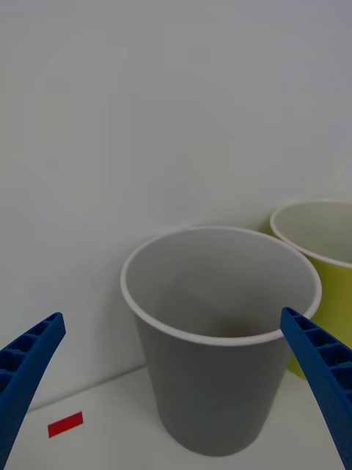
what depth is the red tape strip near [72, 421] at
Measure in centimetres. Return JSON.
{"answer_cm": 39.5}
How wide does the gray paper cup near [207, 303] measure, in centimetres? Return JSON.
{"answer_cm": 18.3}
